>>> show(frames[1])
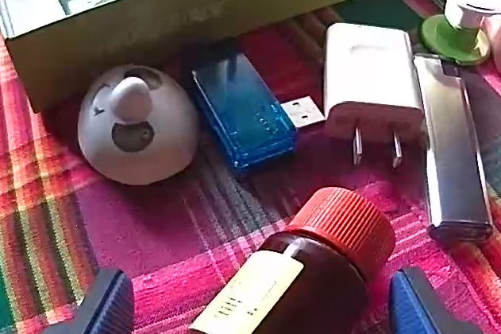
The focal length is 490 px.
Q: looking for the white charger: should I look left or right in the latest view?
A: right
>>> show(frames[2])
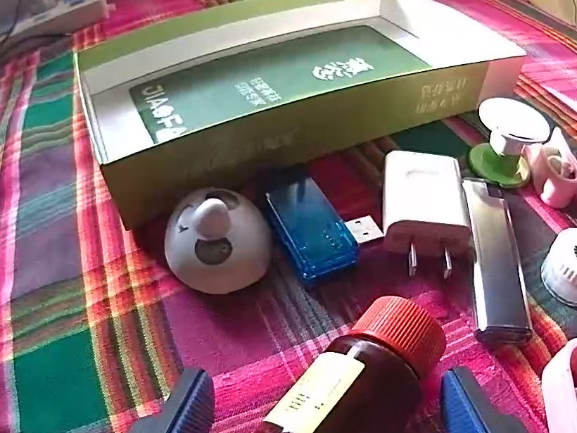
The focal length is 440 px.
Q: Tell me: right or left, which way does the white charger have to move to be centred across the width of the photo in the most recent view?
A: left
